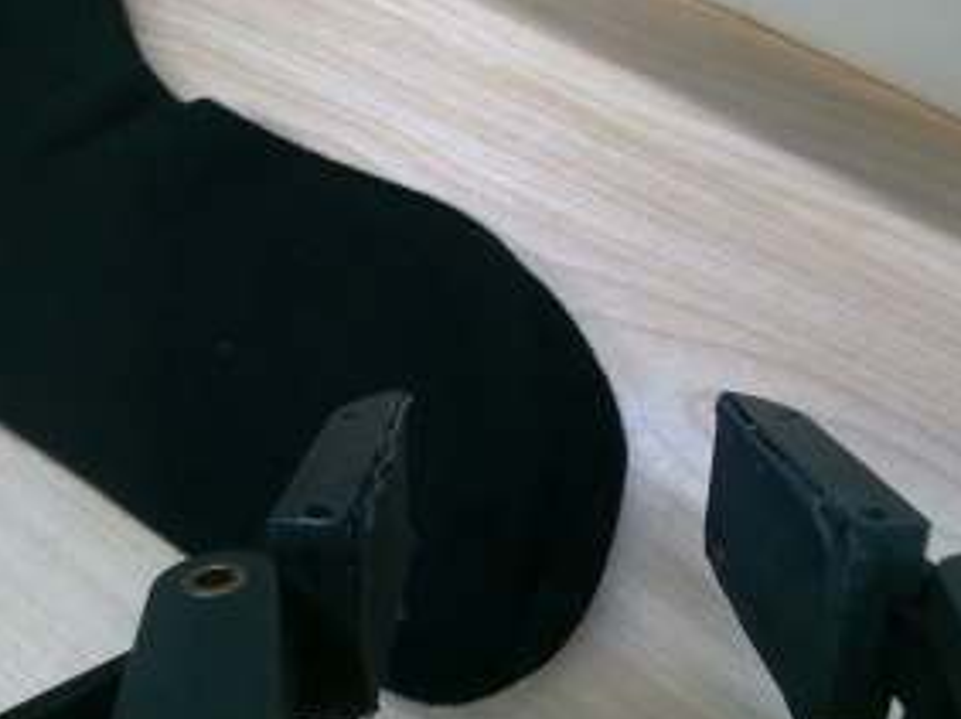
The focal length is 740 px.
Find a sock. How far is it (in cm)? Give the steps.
Location: (103, 260)
Opposite edges: (99, 488), (305, 151)
Size in pixels = sqrt((305 - 99)^2 + (488 - 151)^2) = 395 px
Physical size ≈ 8.6 cm
Distance from the camera = focal length * physical size / size in pixels = 740 * 8.6 / 395 = 16.1 cm
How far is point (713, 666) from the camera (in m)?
0.128
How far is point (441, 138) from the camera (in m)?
0.166
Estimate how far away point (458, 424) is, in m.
0.136
